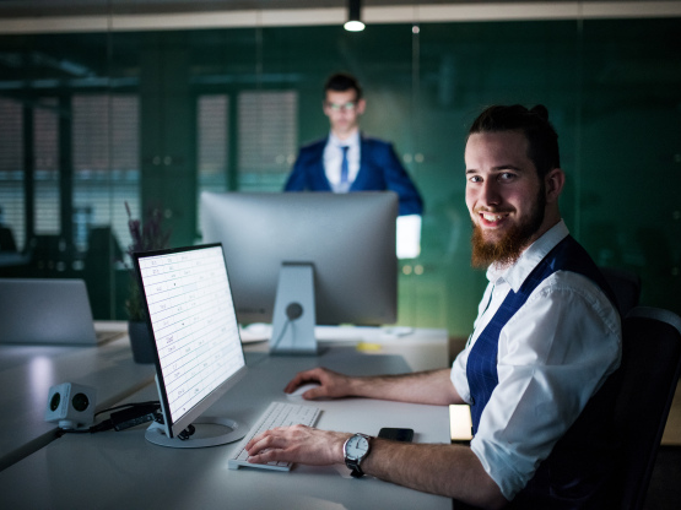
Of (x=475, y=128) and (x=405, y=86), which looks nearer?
(x=475, y=128)

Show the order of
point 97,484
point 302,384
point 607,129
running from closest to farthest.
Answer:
point 97,484 < point 302,384 < point 607,129

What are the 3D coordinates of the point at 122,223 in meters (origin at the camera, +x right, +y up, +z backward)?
(-1.68, 0.24, -4.81)

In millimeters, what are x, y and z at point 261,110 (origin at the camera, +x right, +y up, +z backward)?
(-576, 1058, -4564)

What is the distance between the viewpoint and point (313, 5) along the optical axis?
4482 millimetres

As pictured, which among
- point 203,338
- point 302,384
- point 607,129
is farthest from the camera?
point 607,129

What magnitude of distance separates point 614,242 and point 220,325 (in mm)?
3597

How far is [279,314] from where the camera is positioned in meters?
2.11

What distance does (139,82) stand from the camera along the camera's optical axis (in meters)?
4.71

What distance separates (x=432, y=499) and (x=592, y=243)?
3.68 metres

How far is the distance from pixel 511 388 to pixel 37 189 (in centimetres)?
469

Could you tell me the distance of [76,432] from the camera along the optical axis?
1365 mm

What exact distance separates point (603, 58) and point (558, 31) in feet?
1.16

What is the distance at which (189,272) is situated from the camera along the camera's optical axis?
1.33 meters

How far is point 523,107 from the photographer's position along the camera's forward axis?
143 centimetres

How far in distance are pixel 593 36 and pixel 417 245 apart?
188cm

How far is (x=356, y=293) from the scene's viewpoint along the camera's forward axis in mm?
2097

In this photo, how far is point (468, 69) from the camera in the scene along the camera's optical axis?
436 cm

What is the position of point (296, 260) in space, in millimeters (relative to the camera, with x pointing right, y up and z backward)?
(-148, -19, -2085)

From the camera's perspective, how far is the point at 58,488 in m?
1.08

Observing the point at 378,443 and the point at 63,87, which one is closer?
the point at 378,443

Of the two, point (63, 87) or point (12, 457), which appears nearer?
point (12, 457)

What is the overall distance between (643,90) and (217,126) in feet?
9.87
